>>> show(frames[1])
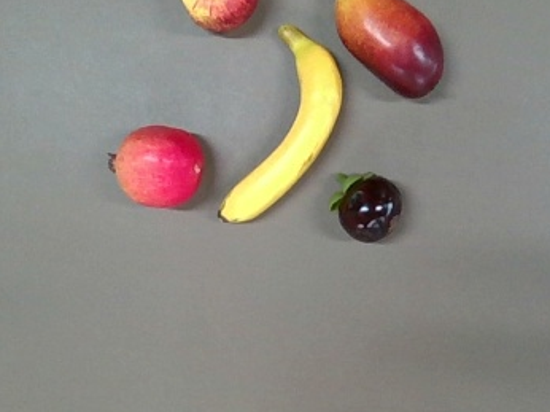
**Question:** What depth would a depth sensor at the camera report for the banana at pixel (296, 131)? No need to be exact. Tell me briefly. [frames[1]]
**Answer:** The banana at pixel (296, 131) sits about 22 inches away.

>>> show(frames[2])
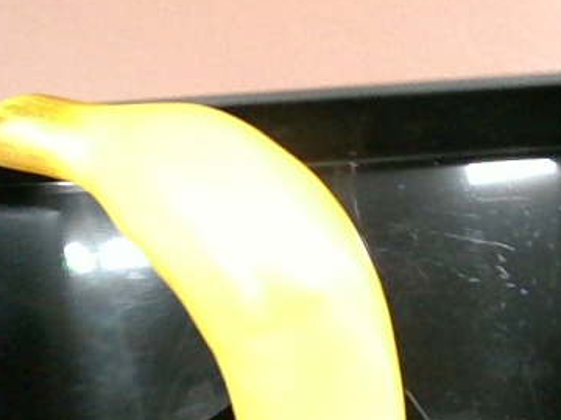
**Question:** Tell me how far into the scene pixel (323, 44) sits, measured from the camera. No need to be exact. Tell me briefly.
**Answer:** About 11 inches from the camera.

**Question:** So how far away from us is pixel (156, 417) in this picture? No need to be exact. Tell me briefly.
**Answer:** Approximately 11 inches.

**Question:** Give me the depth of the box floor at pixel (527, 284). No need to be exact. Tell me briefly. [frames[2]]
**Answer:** Looks like 10 inches.

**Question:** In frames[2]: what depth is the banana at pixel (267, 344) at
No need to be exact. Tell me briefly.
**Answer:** Looks like 4 inches.

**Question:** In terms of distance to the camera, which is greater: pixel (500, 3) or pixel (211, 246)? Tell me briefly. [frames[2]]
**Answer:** I'd go with pixel (500, 3).

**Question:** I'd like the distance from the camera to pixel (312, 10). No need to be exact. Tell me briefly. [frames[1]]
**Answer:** Maybe 23 inches.

